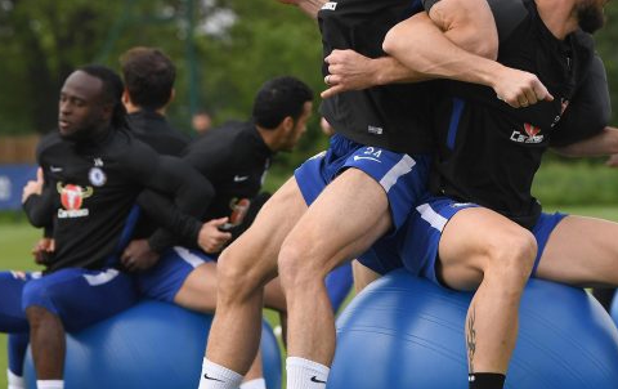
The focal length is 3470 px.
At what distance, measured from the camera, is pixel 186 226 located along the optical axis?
1685 centimetres

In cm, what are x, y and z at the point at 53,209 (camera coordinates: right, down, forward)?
(-128, 7, 1737)

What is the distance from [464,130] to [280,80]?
17.1 feet

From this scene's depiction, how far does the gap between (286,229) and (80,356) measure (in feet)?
15.2

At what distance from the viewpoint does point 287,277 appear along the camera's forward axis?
1175 cm

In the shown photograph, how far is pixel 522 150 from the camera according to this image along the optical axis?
12.4 meters

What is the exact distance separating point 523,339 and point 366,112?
1.08 meters

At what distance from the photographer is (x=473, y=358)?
11376mm

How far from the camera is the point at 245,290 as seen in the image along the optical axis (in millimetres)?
12561

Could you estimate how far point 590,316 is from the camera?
1223 cm

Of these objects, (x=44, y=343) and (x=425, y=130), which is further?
(x=44, y=343)

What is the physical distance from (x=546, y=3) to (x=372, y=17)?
2.20ft

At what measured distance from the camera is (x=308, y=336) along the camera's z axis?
38.5ft

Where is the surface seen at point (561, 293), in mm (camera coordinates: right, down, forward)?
(888, 346, 12180)

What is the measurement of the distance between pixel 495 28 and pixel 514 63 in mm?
511

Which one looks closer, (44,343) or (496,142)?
(496,142)

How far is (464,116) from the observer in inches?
480

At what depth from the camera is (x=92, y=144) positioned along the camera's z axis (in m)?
17.2

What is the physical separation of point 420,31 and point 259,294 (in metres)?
1.55

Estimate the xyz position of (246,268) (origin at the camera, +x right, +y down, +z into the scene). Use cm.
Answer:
(-22, 27, 1251)

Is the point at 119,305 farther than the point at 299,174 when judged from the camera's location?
Yes
